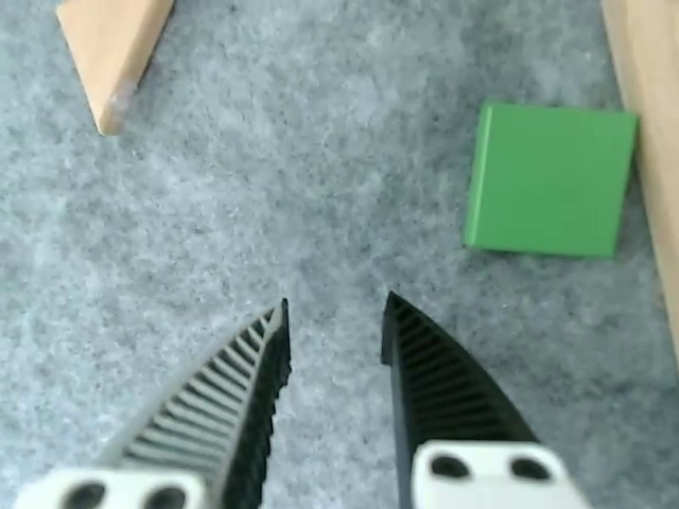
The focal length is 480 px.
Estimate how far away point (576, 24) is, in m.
0.120
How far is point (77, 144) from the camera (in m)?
0.141
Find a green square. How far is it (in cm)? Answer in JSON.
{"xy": [550, 175], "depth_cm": 11.7}
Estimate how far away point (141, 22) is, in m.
0.124
